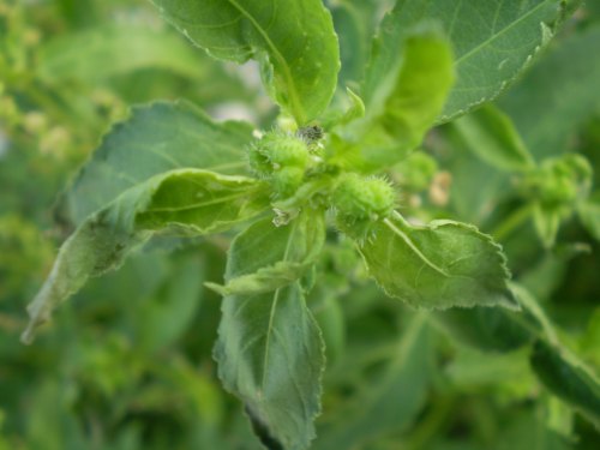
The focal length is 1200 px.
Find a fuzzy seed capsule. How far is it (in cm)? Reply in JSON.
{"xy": [361, 203], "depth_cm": 8.2}
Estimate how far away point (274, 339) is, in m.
0.090
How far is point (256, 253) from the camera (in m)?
0.090
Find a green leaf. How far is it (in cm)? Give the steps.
Location: (138, 225)
Edges: (28, 309), (251, 179)
Size in pixels = √((251 − 28)² + (309 − 179)²) = 258 px
Actual size ≈ 1.8 cm
Depth = focal length × actual size ÷ size in pixels = 1200 × 1.8 ÷ 258 = 8.4 cm
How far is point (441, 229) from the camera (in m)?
0.086
